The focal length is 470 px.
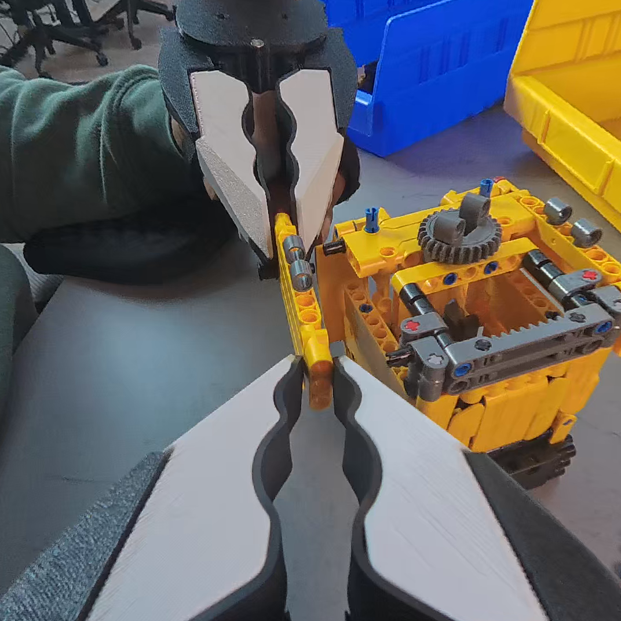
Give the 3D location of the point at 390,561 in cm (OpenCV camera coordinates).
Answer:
(1.3, 3.9, 6.5)

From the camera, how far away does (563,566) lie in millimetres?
64

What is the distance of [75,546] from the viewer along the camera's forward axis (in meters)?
0.069

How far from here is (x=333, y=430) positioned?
0.771ft

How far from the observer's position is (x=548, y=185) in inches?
15.43

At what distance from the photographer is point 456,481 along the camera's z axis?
0.082 m

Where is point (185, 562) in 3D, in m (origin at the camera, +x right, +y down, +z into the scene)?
(-0.019, 0.039, 0.066)

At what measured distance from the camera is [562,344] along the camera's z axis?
0.472 feet

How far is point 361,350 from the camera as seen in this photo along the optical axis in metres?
0.194

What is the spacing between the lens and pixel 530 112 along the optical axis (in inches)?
15.24

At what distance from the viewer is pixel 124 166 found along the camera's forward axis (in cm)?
35.7

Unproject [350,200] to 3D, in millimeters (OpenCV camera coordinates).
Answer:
(35, -83, 410)
